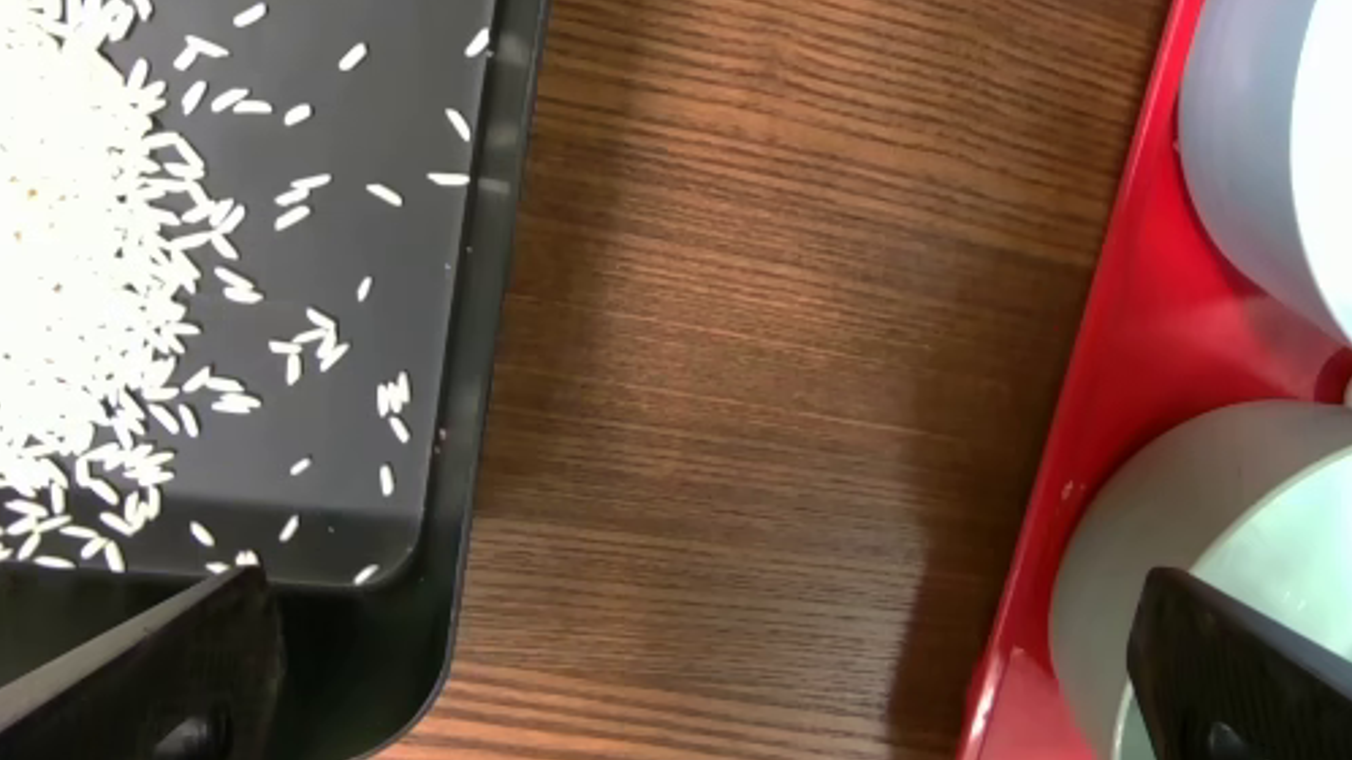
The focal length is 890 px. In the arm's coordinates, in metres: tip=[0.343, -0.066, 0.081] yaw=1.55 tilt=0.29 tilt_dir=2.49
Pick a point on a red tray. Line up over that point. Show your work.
Red tray: pixel (1190, 348)
Where the gripper would land: (631, 366)
Gap right in the picture ≈ 0.132 m
Gap up in the picture ≈ -0.002 m
Picture right, in the arm's axes = (cos(yaw), sin(yaw)) = (cos(1.55), sin(1.55)) = (0.021, 1.000)
Picture up, in the arm's axes = (-sin(yaw), cos(yaw)) = (-1.000, 0.021)
Move = gap right × picture right + gap up × picture up = 0.132 × (0.021, 1.000) + (-0.002) × (-1.000, 0.021) = (0.005, 0.132) m
Target = tip + move = (0.343, -0.066) + (0.005, 0.132) = (0.348, 0.066) m
Length of the move = √(0.005² + 0.132²) = 0.132 m
Lined up before the move (within 0.02 m)? 0.132 ≥ 0.02, so no
